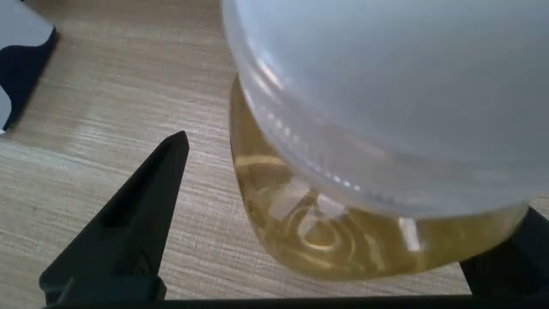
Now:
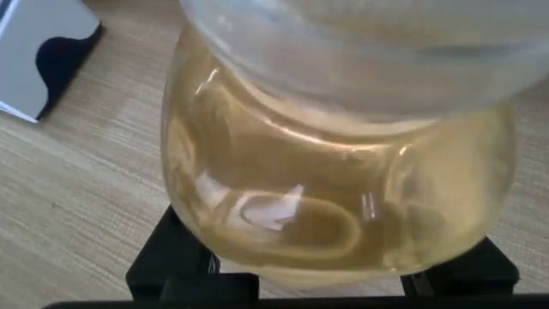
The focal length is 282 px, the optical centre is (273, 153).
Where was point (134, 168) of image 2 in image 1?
[109, 161]
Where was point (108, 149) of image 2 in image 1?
[81, 148]
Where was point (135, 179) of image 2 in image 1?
[112, 171]
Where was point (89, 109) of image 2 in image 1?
[56, 113]
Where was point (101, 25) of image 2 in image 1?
[55, 30]
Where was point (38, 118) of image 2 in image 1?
[4, 128]
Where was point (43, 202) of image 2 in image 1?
[23, 207]
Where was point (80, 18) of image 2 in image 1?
[31, 26]
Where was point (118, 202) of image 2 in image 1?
[98, 195]
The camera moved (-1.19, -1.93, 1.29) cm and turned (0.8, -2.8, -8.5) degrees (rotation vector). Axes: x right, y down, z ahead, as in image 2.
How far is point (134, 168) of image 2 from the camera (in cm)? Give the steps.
In image 1: (109, 161)
Lens distortion: small
Corrected for the turn = (109, 161) rotated by (-0.8, 2.8, 8.5) degrees = (127, 142)
Parallax in y = 142 − 168 = -26 px
Pixels from centre = 142 − 153 = -11 px
Depth = (focal length × move down − pixels from centre × move ahead) / parallax = (282 × (-1.93) − (-11) × 1.29) / (-26) = (-544.26 − (-14.19)) / (-26) = -530.07 / (-26) = 20.4 cm
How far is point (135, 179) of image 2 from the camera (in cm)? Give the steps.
In image 1: (112, 171)
Lens distortion: small
Corrected for the turn = (112, 171) rotated by (-0.8, 2.8, 8.5) degrees = (129, 152)
Parallax in y = 152 − 179 = -27 px
Pixels from centre = 152 − 153 = -1 px
Depth = (focal length × move down − pixels from centre × move ahead) / parallax = (282 × (-1.93) − (-1) × 1.29) / (-27) = (-544.26 − (-1.29)) / (-27) = -542.97 / (-27) = 20.1 cm
